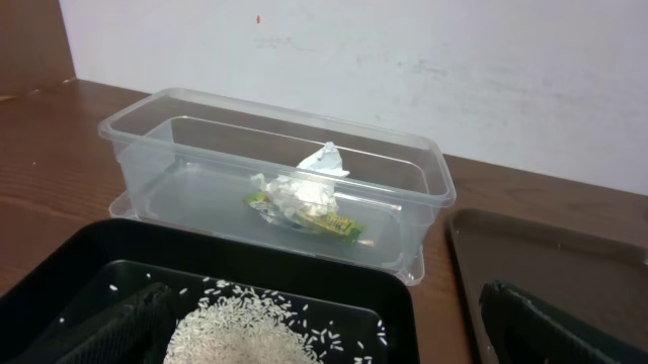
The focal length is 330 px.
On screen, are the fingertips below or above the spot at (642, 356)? above
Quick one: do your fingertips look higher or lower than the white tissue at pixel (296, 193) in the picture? lower
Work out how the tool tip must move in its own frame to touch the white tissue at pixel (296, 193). left 2.6 centimetres / down 6.1 centimetres / forward 18.0 centimetres
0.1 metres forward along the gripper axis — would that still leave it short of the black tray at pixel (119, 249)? yes
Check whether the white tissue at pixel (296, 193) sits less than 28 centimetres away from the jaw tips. yes
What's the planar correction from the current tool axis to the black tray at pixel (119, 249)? left 17.9 centimetres / down 10.5 centimetres
